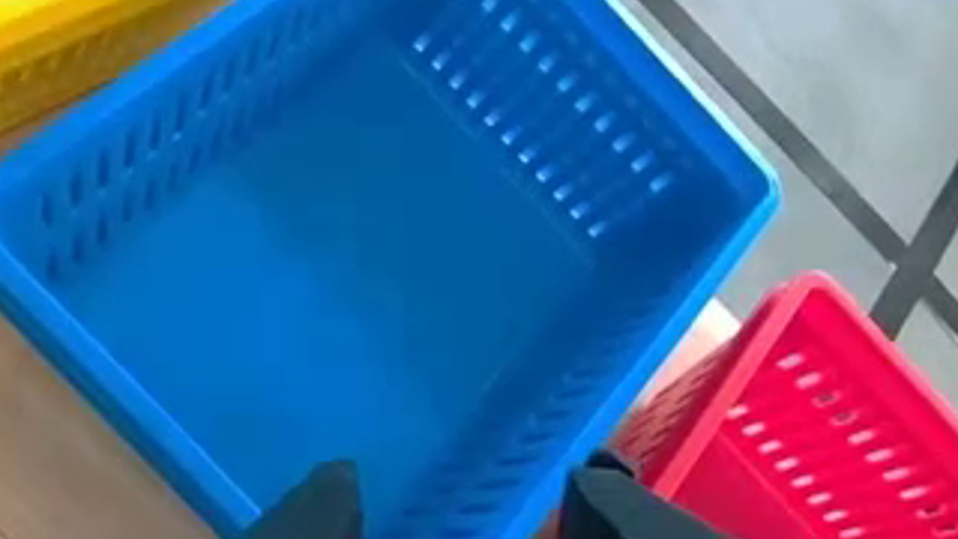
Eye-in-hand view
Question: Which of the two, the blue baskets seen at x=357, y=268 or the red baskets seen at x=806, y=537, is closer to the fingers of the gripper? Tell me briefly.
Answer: Looks like the blue baskets.

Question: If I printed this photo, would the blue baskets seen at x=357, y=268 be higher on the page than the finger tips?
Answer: Yes.

